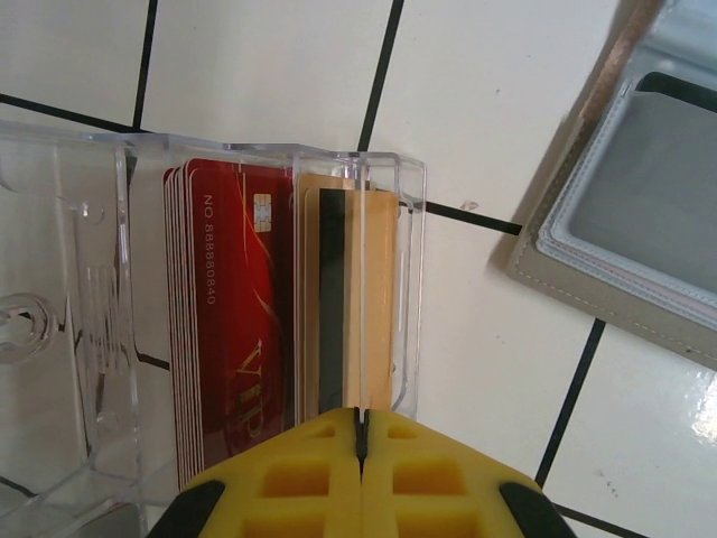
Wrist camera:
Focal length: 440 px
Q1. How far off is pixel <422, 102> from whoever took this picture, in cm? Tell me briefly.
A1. In this image, the depth of pixel <422, 102> is roughly 16.0 cm.

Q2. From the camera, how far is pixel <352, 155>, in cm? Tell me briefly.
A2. Pixel <352, 155> has a depth from the camera of 16.9 cm.

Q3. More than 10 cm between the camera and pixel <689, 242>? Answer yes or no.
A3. yes

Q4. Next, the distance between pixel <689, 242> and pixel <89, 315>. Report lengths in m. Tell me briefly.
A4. The segment joining pixel <689, 242> and pixel <89, 315> has a length of 0.244 m.

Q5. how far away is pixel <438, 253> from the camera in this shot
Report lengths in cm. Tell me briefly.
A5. The depth of pixel <438, 253> is 16.7 cm.

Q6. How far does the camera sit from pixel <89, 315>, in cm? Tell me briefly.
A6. The camera sees pixel <89, 315> at a depth of 20.9 cm.

